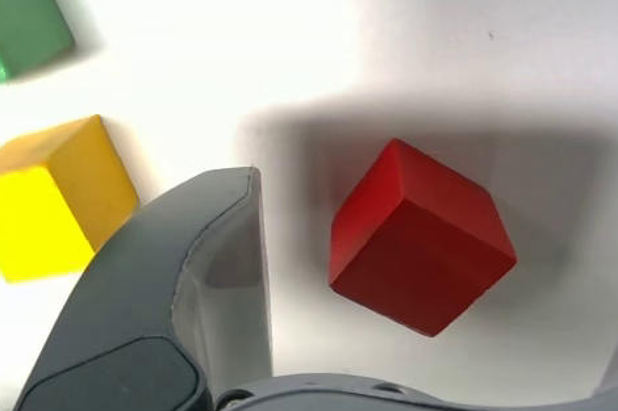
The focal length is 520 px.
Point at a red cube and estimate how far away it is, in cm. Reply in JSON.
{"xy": [420, 242], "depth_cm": 14.8}
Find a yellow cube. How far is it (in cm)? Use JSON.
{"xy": [45, 200], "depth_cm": 15.9}
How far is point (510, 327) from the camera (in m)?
0.211
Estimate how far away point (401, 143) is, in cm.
17.0
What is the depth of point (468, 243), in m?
0.146
